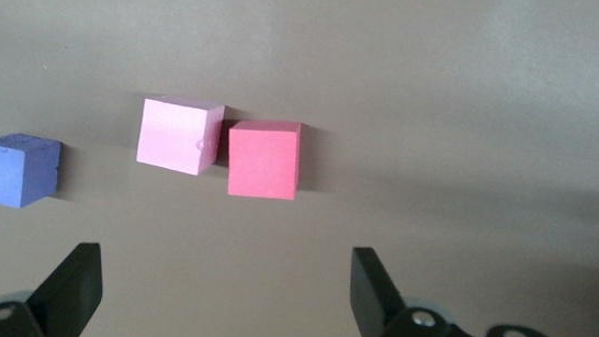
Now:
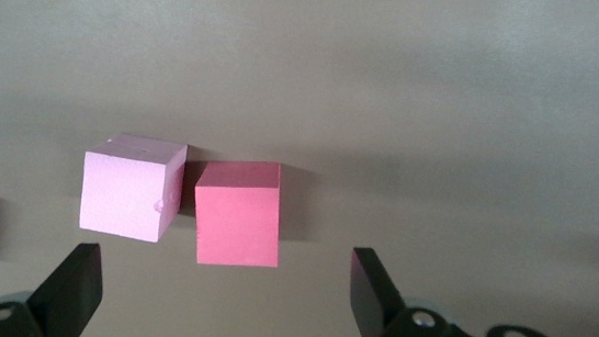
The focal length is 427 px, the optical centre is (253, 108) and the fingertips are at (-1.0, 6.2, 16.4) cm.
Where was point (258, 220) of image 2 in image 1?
[279, 159]
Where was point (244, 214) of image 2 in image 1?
[267, 154]
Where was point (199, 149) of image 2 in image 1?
[234, 110]
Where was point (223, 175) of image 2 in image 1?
[252, 125]
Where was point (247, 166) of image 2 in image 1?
[273, 122]
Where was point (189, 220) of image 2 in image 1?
[224, 167]
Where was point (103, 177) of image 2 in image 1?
[158, 119]
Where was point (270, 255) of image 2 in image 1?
[288, 189]
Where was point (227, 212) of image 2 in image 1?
[254, 151]
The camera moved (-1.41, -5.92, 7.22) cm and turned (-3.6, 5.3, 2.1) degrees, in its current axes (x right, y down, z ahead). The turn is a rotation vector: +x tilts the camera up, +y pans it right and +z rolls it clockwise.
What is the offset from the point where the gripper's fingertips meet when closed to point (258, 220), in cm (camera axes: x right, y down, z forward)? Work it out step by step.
In image 1: (279, 159)
Lens distortion: small
Corrected for the turn = (279, 159) rotated by (3.6, -5.3, -2.1) degrees = (241, 132)
Disparity in y = 132 - 220 = -88 px
Pixels from centre = 132 - 108 = 24 px
Depth = (focal length · move down - pixels from centre · move ahead) / disparity = (427 · (-5.92) - 24 · 7.22) / (-88) = (-2527.84 - 173.28) / (-88) = -2701.12 / (-88) = 30.7 cm
Right of the camera = (x - centre x) · depth / focal length = (258 - 253) · 30.7 / 427 = 0.4 cm
Down from the camera = (y - centre y) · depth / focal length = (220 - 108) · 30.7 / 427 = 8.1 cm
From the fingertips = (right, down, depth) - fingertips = (0.4, 8.1, 30.7) - (-1.0, 6.2, 16.4) = (1.4, 1.9, 14.3) cm
Would closing now pinch that exact spot? no
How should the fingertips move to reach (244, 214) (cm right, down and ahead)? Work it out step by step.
In image 1: (267, 154)
Lens distortion: small
Corrected for the turn = (267, 154) rotated by (3.6, -5.3, -2.1) degrees = (229, 127)
Disparity in y = 127 - 214 = -87 px
Pixels from centre = 127 - 108 = 19 px
Depth = (focal length · move down - pixels from centre · move ahead) / disparity = (427 · (-5.92) - 19 · 7.22) / (-87) = (-2527.84 - 137.18) / (-87) = -2665.02 / (-87) = 30.6 cm
Right of the camera = (x - centre x) · depth / focal length = (244 - 253) · 30.6 / 427 = -0.6 cm
Down from the camera = (y - centre y) · depth / focal length = (214 - 108) · 30.6 / 427 = 7.6 cm
From the fingertips = (right, down, depth) - fingertips = (-0.6, 7.6, 30.6) - (-1.0, 6.2, 16.4) = (0.4, 1.4, 14.2) cm
Would closing now pinch that exact spot? no
